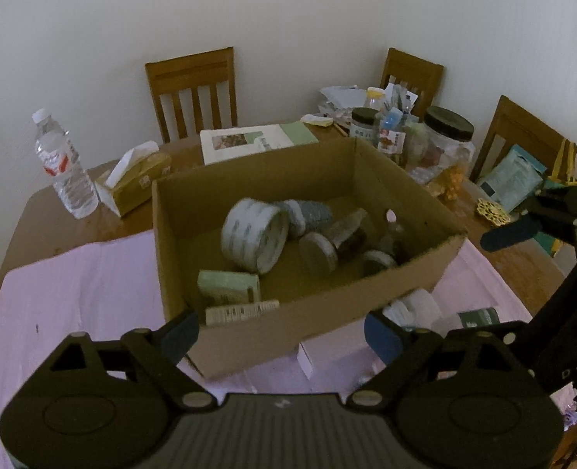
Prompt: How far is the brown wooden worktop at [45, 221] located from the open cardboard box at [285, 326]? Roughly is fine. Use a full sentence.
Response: The 3D distance between the brown wooden worktop at [45, 221] and the open cardboard box at [285, 326] comes to 0.53m.

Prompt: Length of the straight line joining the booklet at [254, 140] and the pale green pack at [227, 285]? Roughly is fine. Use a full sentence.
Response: The direct distance between the booklet at [254, 140] and the pale green pack at [227, 285] works out to 0.37m.

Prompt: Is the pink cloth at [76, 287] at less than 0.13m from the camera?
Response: No.

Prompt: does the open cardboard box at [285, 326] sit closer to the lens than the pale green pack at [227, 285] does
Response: Yes.

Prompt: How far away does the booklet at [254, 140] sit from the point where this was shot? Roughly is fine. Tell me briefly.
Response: From the lens, the booklet at [254, 140] is about 0.56m away.

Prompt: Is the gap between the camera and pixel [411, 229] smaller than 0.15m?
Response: No.

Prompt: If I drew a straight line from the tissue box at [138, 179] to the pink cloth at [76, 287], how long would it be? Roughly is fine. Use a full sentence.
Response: The pink cloth at [76, 287] lies at a distance from the tissue box at [138, 179] of about 0.20m.

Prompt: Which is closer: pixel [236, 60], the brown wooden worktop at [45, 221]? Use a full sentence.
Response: In this photo, of pixel [236, 60] and the brown wooden worktop at [45, 221], the one closer to the camera is the brown wooden worktop at [45, 221].

